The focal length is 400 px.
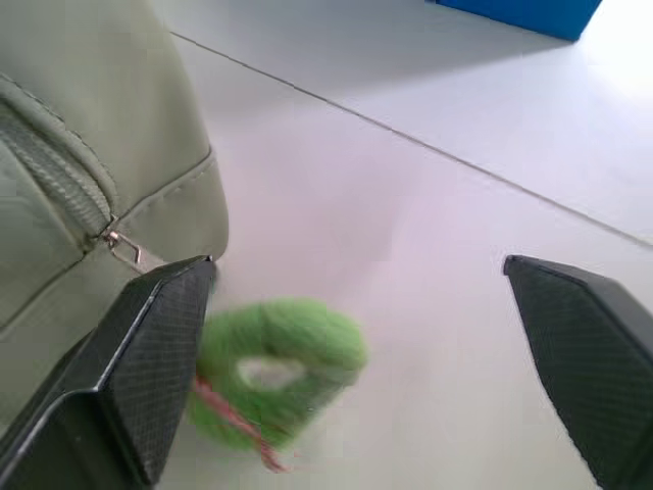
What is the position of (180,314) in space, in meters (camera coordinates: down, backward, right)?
(0.014, -0.078, -0.027)

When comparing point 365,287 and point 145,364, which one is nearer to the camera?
point 145,364

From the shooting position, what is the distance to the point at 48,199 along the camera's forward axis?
0.089m

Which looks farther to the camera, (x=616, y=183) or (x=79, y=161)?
(x=616, y=183)

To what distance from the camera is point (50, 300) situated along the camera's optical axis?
0.317 feet

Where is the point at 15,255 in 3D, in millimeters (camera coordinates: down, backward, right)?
(2, -86, -66)

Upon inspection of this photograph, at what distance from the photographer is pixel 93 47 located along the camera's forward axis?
94mm

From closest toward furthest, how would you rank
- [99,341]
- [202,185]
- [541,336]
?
[99,341]
[541,336]
[202,185]

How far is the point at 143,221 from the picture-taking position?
0.122m

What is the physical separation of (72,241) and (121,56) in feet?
0.157

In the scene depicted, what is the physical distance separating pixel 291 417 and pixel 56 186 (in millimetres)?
83

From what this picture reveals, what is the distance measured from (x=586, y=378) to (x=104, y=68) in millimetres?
123

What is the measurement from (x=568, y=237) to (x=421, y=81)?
14.0 centimetres

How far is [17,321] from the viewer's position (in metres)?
0.093

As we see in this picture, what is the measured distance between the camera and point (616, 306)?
2.64 inches

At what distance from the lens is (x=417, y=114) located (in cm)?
24.9

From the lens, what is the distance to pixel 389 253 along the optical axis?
187mm

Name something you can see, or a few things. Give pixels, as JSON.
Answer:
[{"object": "green plush keychain", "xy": [281, 372]}]
